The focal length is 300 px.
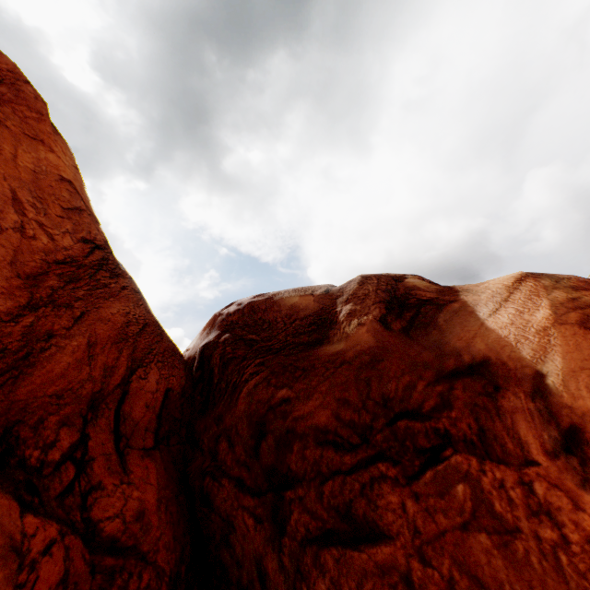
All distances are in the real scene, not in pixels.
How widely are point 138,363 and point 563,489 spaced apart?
10.5 metres

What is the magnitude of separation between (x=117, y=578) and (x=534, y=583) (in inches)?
303

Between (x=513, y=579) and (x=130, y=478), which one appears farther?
(x=130, y=478)

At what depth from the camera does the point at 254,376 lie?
33.7 ft

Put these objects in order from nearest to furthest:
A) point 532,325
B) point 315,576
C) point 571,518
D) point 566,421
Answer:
point 571,518, point 566,421, point 315,576, point 532,325

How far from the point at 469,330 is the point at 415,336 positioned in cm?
148

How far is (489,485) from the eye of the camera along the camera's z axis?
5734 mm

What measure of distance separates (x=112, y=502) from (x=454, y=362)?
887 cm

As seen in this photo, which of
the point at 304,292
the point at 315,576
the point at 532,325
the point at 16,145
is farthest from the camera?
the point at 304,292

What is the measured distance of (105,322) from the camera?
28.8ft

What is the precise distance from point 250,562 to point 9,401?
7.10 m

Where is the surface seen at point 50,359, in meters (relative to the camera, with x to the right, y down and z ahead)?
(-5.47, 1.43, 6.59)

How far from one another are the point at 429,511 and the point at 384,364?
3.43 meters

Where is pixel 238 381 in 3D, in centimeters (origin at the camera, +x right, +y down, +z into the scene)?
(-204, 310, 1059)

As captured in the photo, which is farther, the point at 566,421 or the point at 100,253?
the point at 100,253

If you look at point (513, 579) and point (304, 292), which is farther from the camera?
point (304, 292)

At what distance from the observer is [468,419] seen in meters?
6.63

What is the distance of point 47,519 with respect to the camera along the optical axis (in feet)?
16.3

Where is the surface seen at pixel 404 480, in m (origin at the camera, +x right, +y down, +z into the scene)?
(2.37, 4.03, 6.39)

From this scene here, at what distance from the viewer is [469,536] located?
217 inches

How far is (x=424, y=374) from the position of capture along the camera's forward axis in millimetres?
7922

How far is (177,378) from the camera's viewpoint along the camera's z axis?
10.7 m

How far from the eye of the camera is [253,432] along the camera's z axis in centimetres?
891
